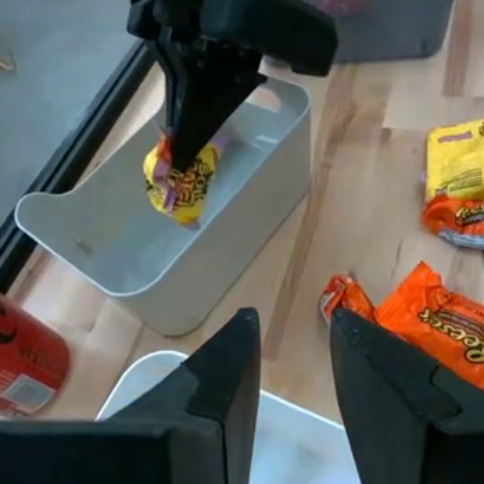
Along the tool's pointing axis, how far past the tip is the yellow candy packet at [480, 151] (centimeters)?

23.2 centimetres

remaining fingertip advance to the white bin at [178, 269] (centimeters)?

14.3 centimetres

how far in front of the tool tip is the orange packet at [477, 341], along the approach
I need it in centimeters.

12.8 centimetres

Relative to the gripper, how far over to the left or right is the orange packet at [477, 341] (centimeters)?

right 11.8 centimetres

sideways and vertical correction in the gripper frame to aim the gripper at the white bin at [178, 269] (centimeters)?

left 5.5 centimetres; down 4.5 centimetres

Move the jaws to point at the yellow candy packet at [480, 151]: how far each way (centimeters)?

right 15.2 centimetres; up 1.1 centimetres

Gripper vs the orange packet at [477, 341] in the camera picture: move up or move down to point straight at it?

down

